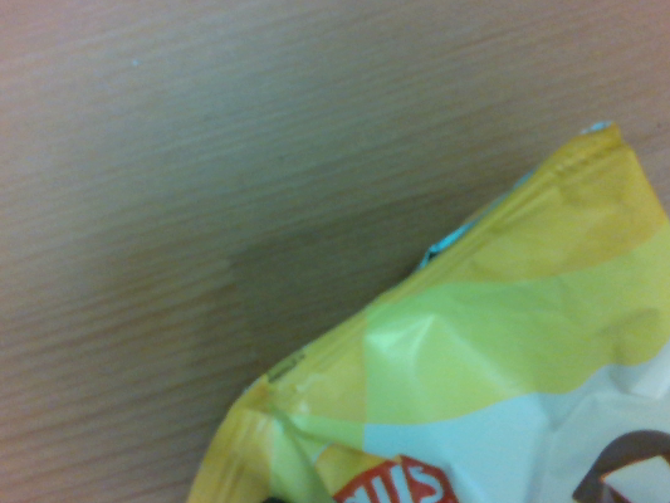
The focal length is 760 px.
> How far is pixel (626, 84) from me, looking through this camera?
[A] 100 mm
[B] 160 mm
B
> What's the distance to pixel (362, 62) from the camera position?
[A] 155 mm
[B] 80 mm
A
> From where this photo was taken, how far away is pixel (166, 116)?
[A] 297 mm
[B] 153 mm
B
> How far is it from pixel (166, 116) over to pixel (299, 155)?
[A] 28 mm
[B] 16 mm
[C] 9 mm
A
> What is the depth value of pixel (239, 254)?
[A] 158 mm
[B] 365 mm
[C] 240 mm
A
